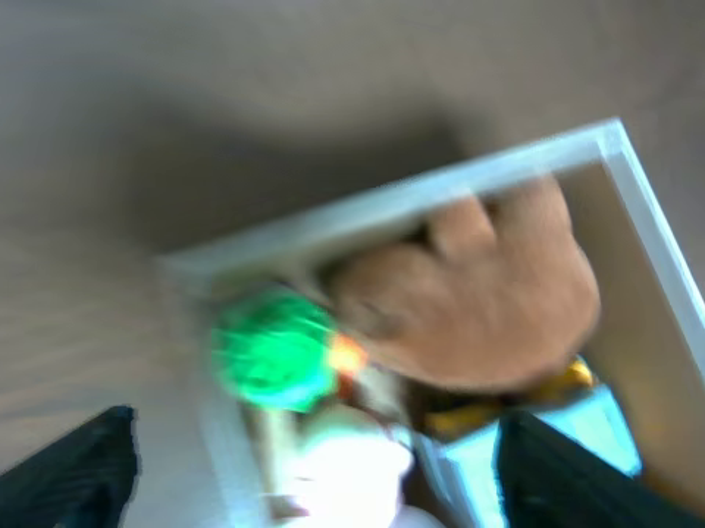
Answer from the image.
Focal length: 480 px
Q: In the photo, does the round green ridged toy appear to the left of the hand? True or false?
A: true
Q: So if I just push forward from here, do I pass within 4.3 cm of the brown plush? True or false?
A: false
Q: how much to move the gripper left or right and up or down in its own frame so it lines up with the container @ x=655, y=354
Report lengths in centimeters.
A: The gripper should go 15.6 cm to the right and 5.7 cm down.
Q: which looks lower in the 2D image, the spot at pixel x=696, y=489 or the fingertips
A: The spot at pixel x=696, y=489 is lower in the 2D image.
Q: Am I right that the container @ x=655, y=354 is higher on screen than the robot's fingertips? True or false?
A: True.
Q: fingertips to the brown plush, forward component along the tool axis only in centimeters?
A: It's 10.2 cm.
